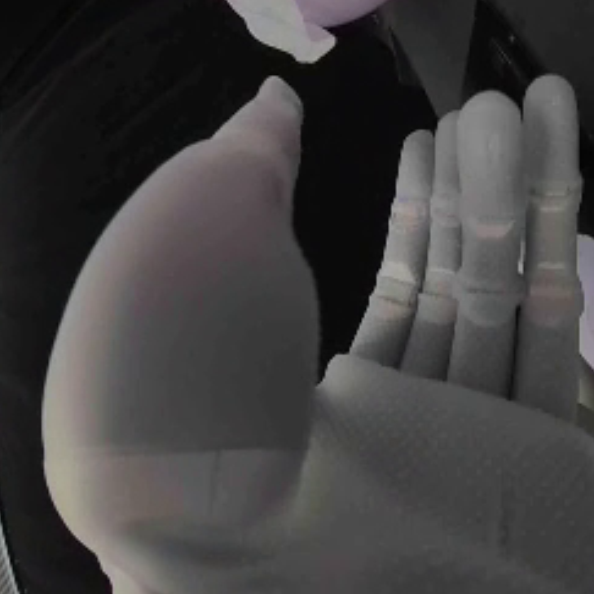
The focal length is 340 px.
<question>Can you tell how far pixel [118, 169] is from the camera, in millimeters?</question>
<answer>I'd say 791 millimeters.</answer>
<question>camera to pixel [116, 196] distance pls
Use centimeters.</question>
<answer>Somewhere near 78.1 centimeters.</answer>
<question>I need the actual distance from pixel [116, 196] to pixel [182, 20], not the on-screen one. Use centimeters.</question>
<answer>Estimated: 44.6 centimeters.</answer>
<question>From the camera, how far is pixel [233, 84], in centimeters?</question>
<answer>Its depth is about 69.7 centimeters.</answer>
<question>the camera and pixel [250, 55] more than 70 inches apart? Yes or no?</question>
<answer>no</answer>
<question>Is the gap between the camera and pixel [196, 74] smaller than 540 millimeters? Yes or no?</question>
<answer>no</answer>
